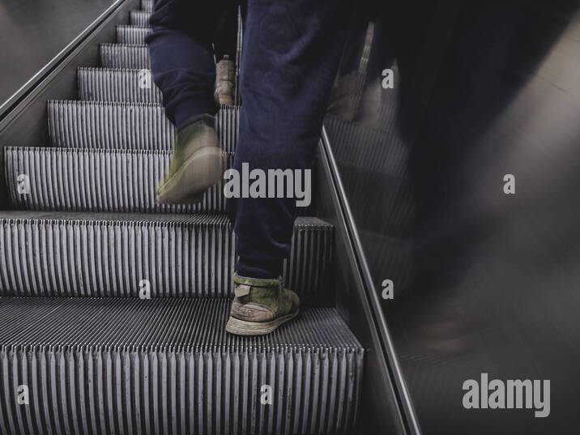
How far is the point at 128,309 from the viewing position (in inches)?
50.1

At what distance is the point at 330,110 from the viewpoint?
5.68ft

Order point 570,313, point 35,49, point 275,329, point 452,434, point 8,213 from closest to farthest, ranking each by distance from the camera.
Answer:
point 570,313
point 452,434
point 275,329
point 8,213
point 35,49

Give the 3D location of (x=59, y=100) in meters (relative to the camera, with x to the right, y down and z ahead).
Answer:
(-0.86, -0.44, 2.20)

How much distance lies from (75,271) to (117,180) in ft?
1.37

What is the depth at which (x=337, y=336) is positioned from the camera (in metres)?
1.16

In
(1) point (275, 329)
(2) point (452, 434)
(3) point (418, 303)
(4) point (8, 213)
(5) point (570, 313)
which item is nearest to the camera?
(5) point (570, 313)

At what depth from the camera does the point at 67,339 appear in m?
1.07

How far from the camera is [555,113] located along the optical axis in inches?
26.9

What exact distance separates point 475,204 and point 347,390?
0.43 metres

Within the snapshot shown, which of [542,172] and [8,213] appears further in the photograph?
[8,213]

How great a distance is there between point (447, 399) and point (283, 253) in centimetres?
48

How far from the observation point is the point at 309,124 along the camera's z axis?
118 centimetres

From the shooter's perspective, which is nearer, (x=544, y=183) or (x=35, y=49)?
(x=544, y=183)

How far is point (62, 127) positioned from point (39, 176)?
0.45 meters

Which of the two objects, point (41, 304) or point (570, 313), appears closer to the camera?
point (570, 313)

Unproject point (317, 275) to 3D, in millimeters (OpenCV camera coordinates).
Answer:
(63, 138, 1411)

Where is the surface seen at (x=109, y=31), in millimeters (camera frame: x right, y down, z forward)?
(-931, -959, 3045)

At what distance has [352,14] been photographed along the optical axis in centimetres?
122

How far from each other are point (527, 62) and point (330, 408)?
658 millimetres

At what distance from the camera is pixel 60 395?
3.33 feet

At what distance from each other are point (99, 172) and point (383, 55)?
86cm

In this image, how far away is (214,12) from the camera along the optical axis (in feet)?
4.22
